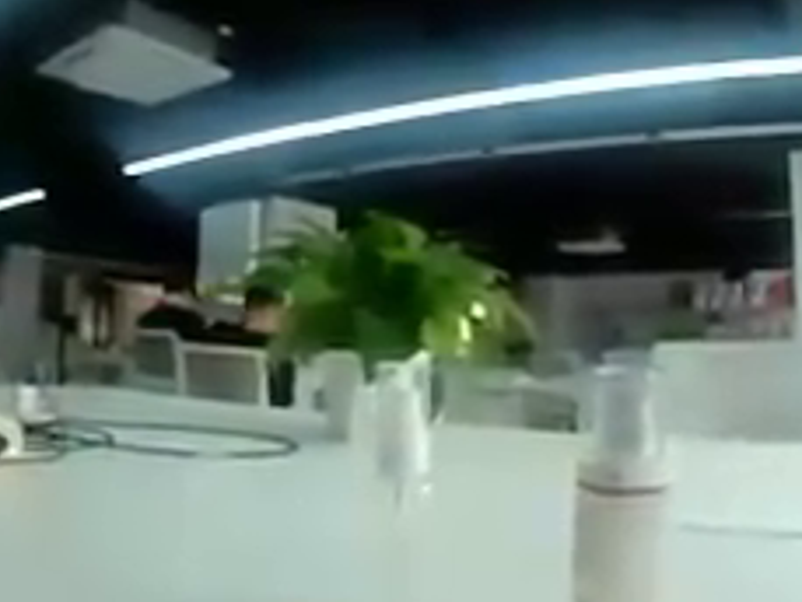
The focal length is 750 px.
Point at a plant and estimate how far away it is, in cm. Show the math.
Location: (379, 288)
Edges: (282, 297), (502, 278)
Size in pixels = √((502 − 282)² + (297 − 278)²) = 221 px
Physical size ≈ 30.2 cm
Depth = focal length × physical size ÷ size in pixels = 750 × 30.2 ÷ 221 = 102.5 cm
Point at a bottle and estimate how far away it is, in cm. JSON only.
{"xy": [621, 477], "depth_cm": 25.1}
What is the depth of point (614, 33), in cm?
368.6
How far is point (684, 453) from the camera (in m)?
0.960
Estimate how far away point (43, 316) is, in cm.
484.2
